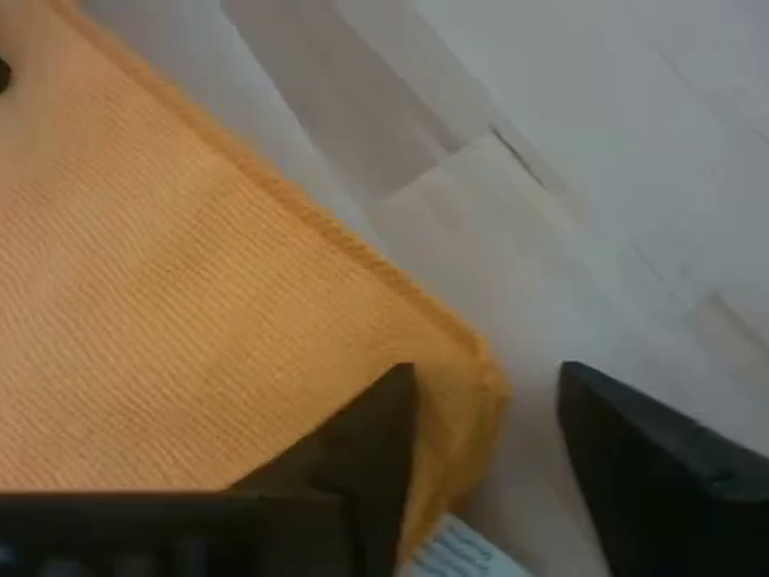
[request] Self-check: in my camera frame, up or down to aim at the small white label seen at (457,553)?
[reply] Down.
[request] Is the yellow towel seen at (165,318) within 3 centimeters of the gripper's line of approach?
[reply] No.
